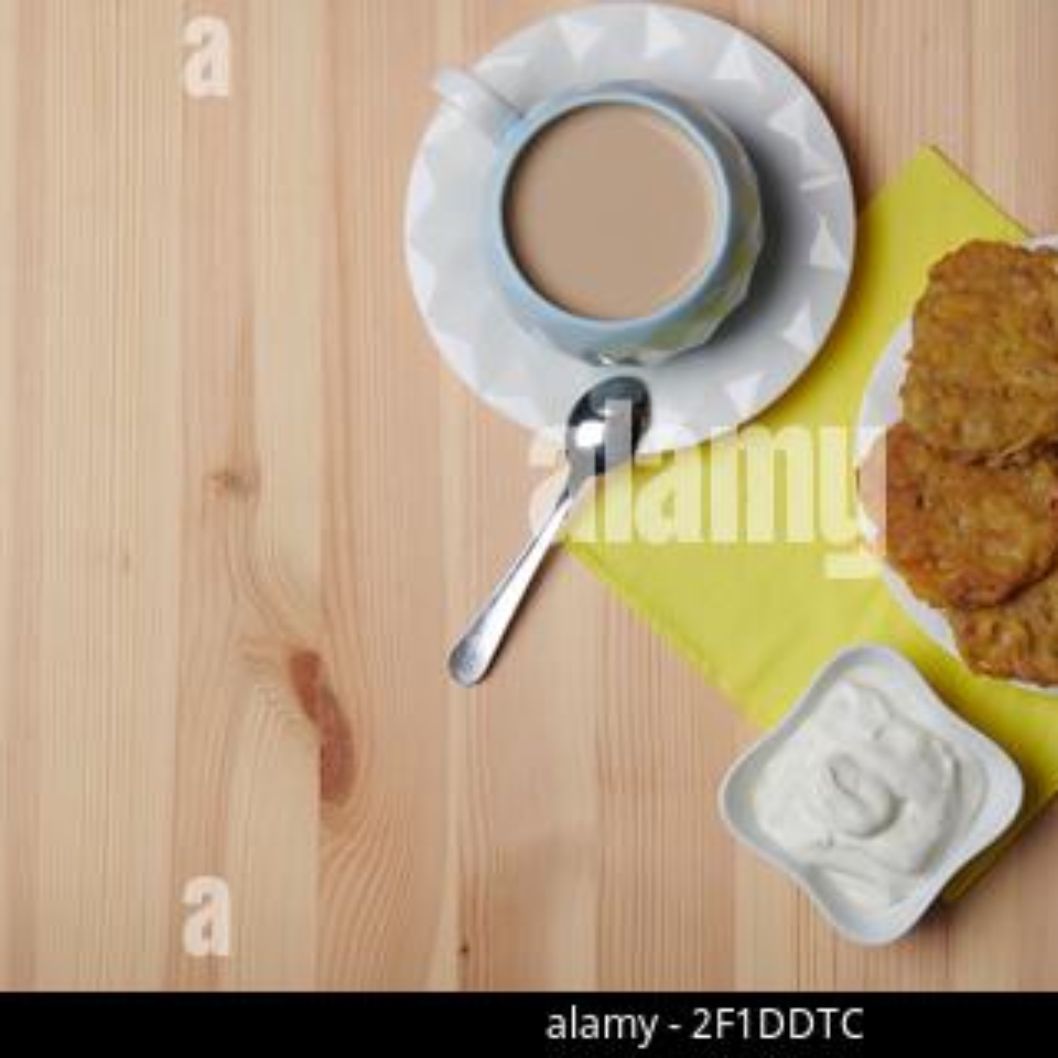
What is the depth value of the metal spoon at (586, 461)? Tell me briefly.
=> About 886 millimeters.
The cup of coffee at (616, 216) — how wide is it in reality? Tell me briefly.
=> Somewhere near 136 millimeters.
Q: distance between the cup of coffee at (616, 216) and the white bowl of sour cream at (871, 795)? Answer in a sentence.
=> They're about 232 millimeters apart.
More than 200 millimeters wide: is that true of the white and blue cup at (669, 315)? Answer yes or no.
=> No.
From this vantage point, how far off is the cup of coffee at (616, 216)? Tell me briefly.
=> Estimated at 847 millimeters.
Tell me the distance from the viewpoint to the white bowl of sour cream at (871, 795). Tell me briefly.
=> Maybe 852 millimeters.
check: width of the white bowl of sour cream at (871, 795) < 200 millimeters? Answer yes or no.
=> Yes.
